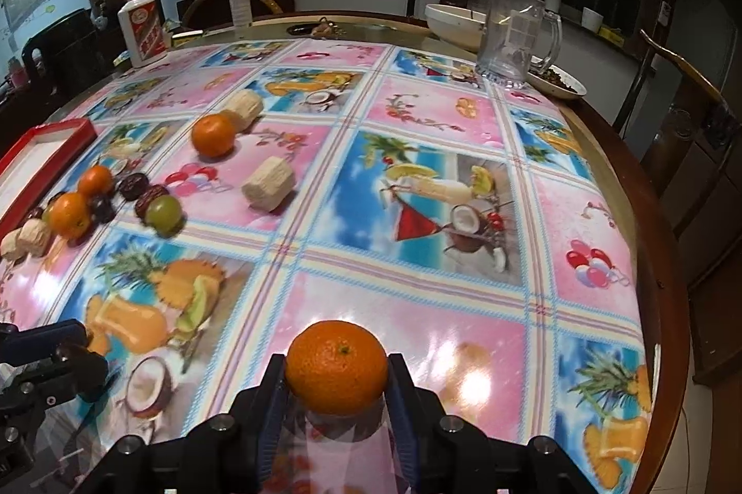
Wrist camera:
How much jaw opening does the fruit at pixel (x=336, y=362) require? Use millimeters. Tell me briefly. Edge to edge, the fruit at pixel (x=336, y=362) spans 35 millimeters.
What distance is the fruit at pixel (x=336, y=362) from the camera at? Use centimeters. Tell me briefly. The range from the camera to the fruit at pixel (x=336, y=362) is 10.0 centimeters.
